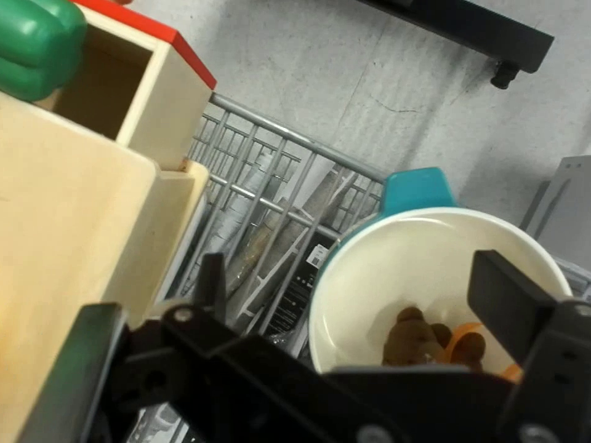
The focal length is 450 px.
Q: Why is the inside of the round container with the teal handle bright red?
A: The inside of that container isn't red; it's a creamy white.
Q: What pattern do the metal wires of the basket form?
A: An open grid
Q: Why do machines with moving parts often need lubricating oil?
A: Oil reduces friction between the moving parts, so they wear less and stay cooler.
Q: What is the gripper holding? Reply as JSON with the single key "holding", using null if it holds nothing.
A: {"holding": null}
Q: Given 2200 mm, is point (385, 104) nearer the camera than that?
A: Yes.
Q: Depth to the wooden box at (60, 202), please. Answer in mm.
A: 172 mm.
